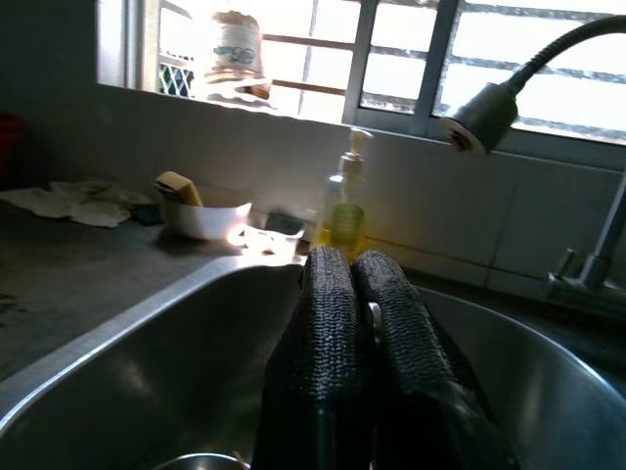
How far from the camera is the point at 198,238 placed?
564mm

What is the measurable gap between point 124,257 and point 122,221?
135 mm

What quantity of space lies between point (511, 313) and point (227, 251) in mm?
380

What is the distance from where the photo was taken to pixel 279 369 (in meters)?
0.062

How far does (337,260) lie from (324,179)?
0.514 m

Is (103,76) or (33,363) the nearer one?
(33,363)

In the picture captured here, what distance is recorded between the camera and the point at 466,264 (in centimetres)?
56.4

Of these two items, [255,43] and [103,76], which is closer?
[103,76]

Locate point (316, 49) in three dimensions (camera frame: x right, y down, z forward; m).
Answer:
(0.007, -0.412, 0.903)

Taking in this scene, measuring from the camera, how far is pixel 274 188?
2.071 feet

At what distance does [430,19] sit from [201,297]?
1.674 feet

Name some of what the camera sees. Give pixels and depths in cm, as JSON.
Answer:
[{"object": "thin metal handle", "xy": [375, 316], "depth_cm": 7.0}]

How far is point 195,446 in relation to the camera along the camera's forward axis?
16.81 inches

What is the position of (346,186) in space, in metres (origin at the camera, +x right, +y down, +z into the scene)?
(0.044, -0.059, 0.530)

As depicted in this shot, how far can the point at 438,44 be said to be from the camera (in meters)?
0.579

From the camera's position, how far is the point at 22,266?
420mm

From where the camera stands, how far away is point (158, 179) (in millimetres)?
558

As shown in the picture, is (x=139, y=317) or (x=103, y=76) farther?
(x=103, y=76)
